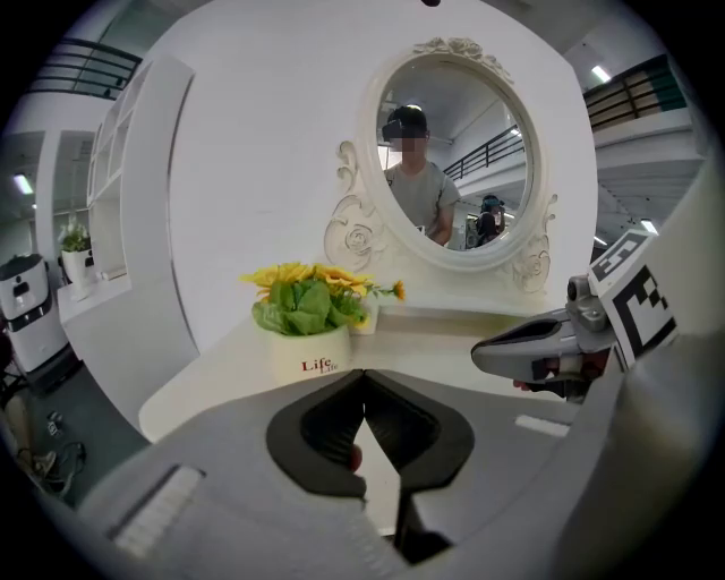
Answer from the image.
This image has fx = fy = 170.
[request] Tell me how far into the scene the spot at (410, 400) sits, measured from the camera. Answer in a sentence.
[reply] That's 0.066 m.
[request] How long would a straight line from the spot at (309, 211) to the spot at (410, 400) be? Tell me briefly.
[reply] Just about 0.413 m.
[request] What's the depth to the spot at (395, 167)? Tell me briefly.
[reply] Estimated at 0.356 m.
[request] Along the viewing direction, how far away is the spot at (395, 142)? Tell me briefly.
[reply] Approximately 0.334 m.
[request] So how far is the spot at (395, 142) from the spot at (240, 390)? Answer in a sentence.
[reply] My estimate is 0.570 m.
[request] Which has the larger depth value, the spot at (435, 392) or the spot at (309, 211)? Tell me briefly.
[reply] The spot at (309, 211), I'd say.
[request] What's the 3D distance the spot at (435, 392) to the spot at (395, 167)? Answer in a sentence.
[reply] The distance is about 0.446 m.
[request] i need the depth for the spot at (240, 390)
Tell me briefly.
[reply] Roughly 0.185 m.
